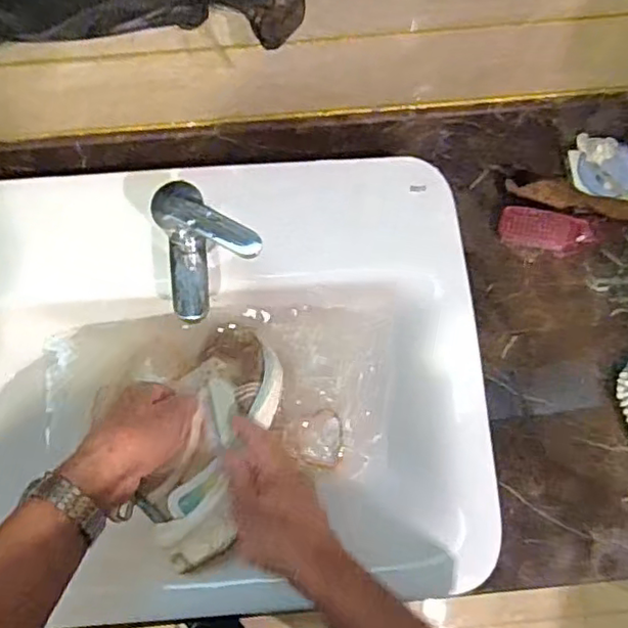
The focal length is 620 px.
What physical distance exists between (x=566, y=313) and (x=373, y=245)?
25.7cm

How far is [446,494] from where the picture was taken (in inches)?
24.50

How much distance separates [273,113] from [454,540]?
19.34 inches

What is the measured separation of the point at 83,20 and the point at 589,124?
583 mm

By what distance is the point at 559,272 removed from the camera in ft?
2.52

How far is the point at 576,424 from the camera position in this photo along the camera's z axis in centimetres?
72.2

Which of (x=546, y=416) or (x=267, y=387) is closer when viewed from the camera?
(x=267, y=387)

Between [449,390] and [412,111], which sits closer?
[449,390]

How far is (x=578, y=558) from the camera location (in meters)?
0.69

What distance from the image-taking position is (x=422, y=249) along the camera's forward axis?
0.68 metres

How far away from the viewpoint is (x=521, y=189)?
0.78m

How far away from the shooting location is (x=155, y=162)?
73.4 cm

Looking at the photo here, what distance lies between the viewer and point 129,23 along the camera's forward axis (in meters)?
0.48

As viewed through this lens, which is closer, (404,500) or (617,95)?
(404,500)

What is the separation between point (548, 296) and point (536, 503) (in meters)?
0.25

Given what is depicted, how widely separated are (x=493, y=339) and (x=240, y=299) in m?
0.31

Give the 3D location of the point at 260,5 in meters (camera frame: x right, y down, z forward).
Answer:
(-0.042, -0.239, 0.489)

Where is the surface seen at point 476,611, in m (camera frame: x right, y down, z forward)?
(0.358, 0.655, 1.368)

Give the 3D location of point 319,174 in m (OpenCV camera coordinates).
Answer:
(0.006, -0.157, 0.708)

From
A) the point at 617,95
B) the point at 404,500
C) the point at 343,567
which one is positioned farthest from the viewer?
the point at 617,95

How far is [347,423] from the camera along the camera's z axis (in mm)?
691

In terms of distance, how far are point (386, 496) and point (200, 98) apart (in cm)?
47.0

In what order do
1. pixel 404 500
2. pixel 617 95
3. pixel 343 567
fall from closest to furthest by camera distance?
pixel 343 567, pixel 404 500, pixel 617 95
